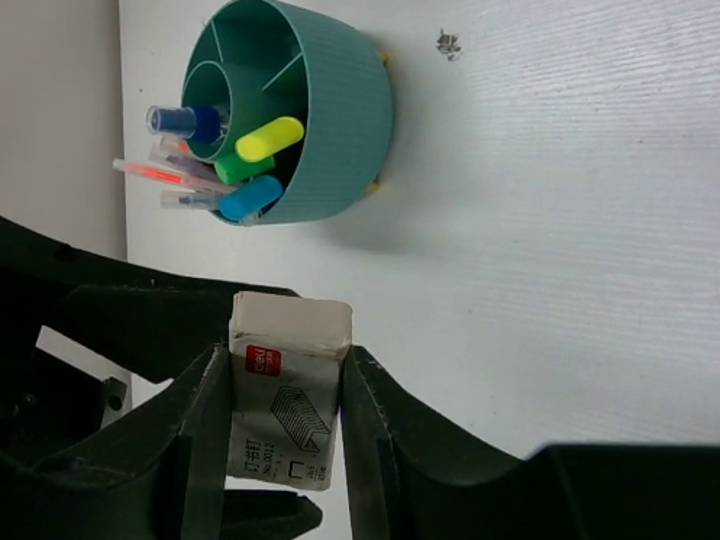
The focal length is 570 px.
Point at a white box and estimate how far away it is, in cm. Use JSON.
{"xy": [289, 340], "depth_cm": 13.5}
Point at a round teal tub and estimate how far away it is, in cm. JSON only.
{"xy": [270, 58], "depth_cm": 40.6}
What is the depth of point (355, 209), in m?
0.43
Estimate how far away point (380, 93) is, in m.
0.37
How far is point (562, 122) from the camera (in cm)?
31.0
